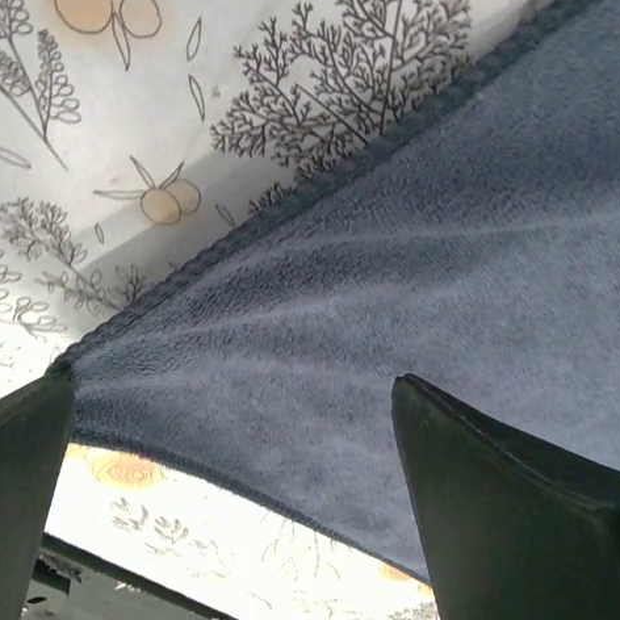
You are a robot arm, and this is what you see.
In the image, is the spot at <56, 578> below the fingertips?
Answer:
Yes.
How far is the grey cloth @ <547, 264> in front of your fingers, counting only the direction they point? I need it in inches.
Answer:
1.2 in.
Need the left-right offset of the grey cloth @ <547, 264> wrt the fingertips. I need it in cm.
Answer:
Right by 8.8 cm.
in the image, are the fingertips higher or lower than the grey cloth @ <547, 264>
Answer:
Lower.
